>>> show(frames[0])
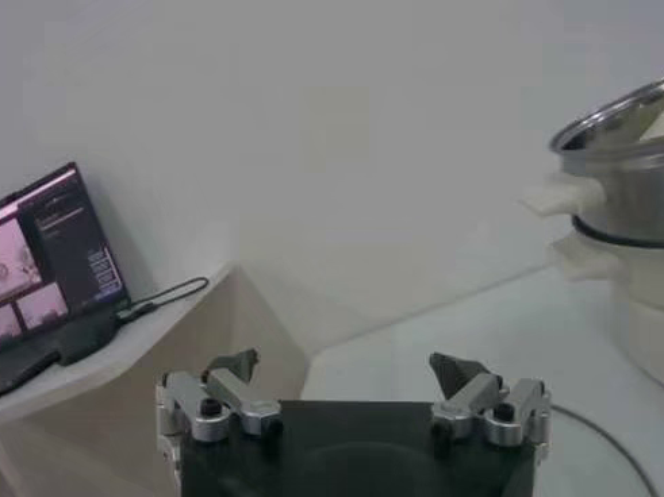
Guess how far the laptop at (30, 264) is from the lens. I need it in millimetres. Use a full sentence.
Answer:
The laptop at (30, 264) appears at a camera distance of 770 mm.
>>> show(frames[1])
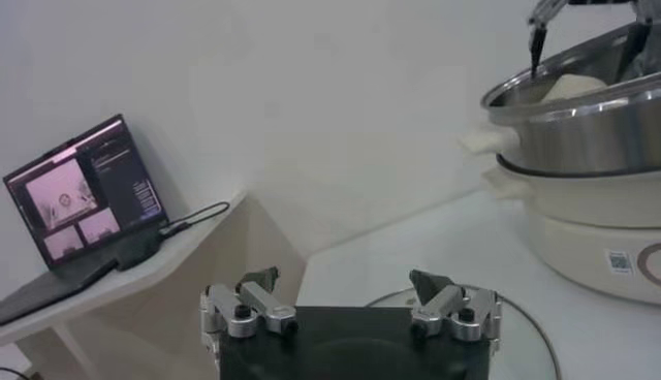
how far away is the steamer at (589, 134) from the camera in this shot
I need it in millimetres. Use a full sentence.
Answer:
From where the picture was taken, the steamer at (589, 134) is about 283 mm away.
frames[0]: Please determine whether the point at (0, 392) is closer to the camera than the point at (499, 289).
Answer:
yes
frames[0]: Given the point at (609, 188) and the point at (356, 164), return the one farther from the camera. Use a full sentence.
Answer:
Of the point at (609, 188) and the point at (356, 164), the one with the larger depth is the point at (356, 164).
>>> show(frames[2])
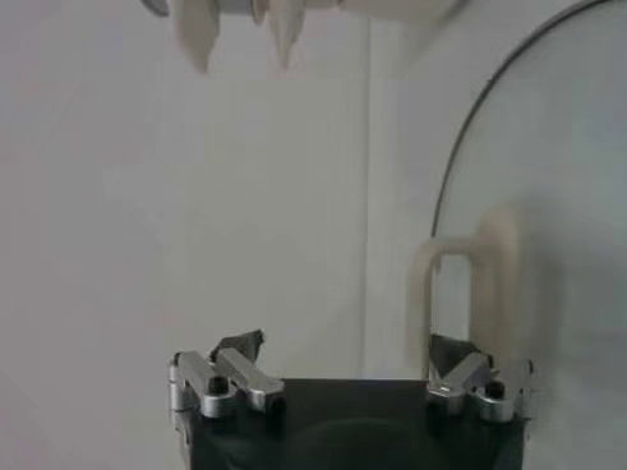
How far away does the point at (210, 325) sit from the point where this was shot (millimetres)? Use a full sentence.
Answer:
The point at (210, 325) sits 592 mm from the camera.
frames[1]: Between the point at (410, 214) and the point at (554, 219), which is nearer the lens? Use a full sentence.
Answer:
The nearer to the camera, of the point at (554, 219) and the point at (410, 214), is the point at (554, 219).
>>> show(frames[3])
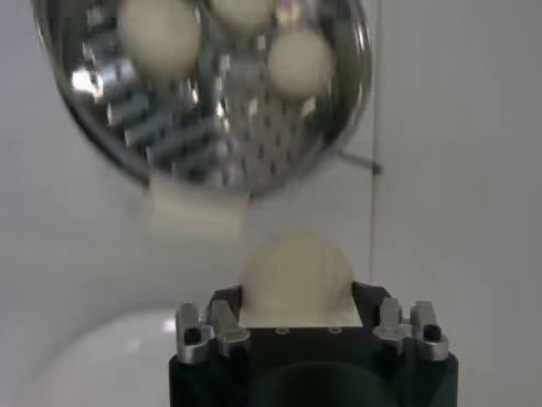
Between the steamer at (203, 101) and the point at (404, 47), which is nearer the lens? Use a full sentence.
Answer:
Weighing the point at (404, 47) against the steamer at (203, 101) for camera distance, the nearer is the steamer at (203, 101).
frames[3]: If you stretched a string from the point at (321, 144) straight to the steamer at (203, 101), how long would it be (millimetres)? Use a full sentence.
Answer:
The estimated distance from the steamer at (203, 101) to the point at (321, 144) is 130 mm.
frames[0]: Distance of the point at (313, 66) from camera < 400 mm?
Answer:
no
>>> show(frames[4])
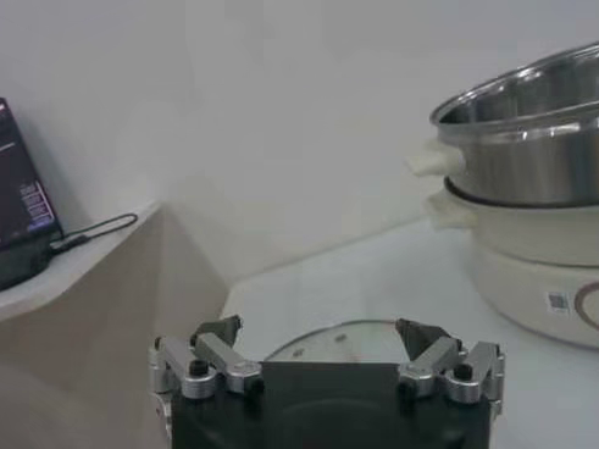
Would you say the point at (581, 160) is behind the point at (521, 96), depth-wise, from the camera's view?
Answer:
no
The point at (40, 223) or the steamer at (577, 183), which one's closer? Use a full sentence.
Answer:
Between the steamer at (577, 183) and the point at (40, 223), the one more in the foreground is the steamer at (577, 183).
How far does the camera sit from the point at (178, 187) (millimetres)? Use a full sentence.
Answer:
The point at (178, 187) appears at a camera distance of 752 mm.
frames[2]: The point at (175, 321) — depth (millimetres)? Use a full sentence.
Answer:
From the lens, the point at (175, 321) is about 588 mm away.
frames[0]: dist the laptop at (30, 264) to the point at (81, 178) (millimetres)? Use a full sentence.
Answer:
The real-world distance between the laptop at (30, 264) and the point at (81, 178) is approximately 185 mm.
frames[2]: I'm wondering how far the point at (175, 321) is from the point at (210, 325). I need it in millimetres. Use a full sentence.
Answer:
In the real scene, the point at (210, 325) and the point at (175, 321) are separated by 47 mm, point to point.
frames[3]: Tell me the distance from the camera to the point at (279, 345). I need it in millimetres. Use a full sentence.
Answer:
In camera coordinates, the point at (279, 345) has a depth of 150 mm.
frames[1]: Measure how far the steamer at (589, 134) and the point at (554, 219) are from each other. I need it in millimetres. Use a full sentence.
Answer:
The 3D distance between the steamer at (589, 134) and the point at (554, 219) comes to 118 mm.
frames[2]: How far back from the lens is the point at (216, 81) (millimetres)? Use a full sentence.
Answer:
The point at (216, 81) appears at a camera distance of 570 mm.
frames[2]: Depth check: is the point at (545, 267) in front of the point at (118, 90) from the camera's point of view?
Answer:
yes
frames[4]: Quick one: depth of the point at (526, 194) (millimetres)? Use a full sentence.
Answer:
The point at (526, 194) has a depth from the camera of 323 mm.
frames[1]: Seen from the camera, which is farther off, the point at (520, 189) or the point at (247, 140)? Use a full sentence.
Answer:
Between the point at (520, 189) and the point at (247, 140), the one lying at greater depth is the point at (247, 140).
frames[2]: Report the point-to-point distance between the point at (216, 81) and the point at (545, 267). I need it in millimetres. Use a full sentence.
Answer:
From the point at (216, 81) to the point at (545, 267) it is 495 mm.
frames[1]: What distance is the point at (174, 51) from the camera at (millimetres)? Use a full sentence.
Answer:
From where the picture was taken, the point at (174, 51) is about 701 mm away.
